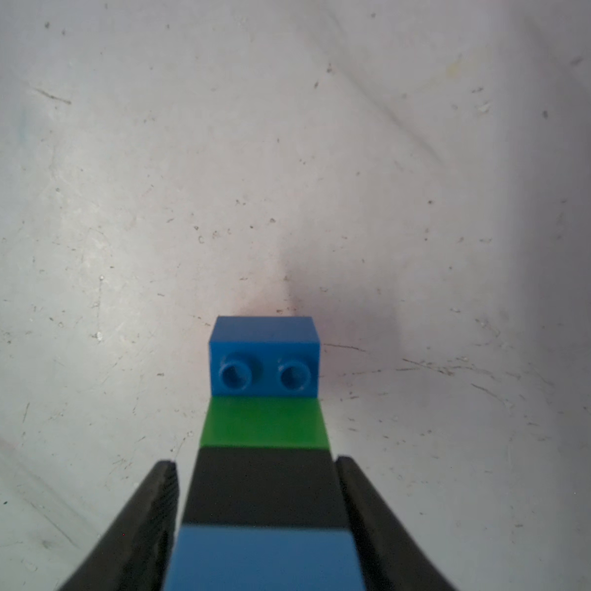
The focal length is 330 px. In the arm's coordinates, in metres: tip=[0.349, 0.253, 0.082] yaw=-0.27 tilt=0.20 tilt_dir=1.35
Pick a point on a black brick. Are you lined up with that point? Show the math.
Black brick: pixel (264, 485)
Where the gripper would land: (254, 364)
Gap right in the picture: about 0.002 m
Gap up in the picture: about 0.019 m (as if seen from straight overhead; perspective puts the point's pixel below the landing spot)
Picture right, in the arm's axes = (cos(yaw), sin(yaw)) = (cos(-0.27), sin(-0.27)) = (0.964, -0.267)
Picture up, in the arm's axes = (-sin(yaw), cos(yaw)) = (0.267, 0.964)
Move = gap right * picture right + gap up * picture up = 0.002 * (0.964, -0.267) + 0.019 * (0.267, 0.964) = (0.007, 0.018) m
Goal = tip + move = (0.349, 0.253) + (0.007, 0.018) = (0.356, 0.271) m
Length of the move = sqrt(0.007^2 + 0.018^2) = 0.019 m
Lined up (within 0.02 m)? 0.019 < 0.02, so yes
